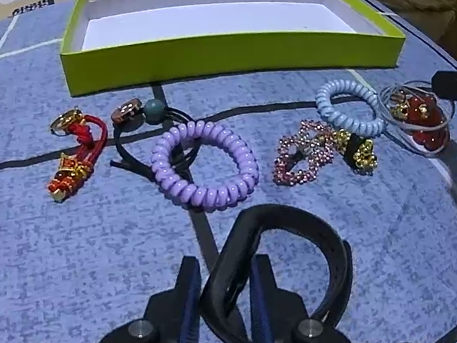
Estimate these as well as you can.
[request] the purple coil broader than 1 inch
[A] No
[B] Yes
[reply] B
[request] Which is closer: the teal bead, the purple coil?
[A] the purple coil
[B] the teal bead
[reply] A
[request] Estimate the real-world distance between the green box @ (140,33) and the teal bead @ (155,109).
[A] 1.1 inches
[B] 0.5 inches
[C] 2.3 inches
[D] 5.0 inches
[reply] D
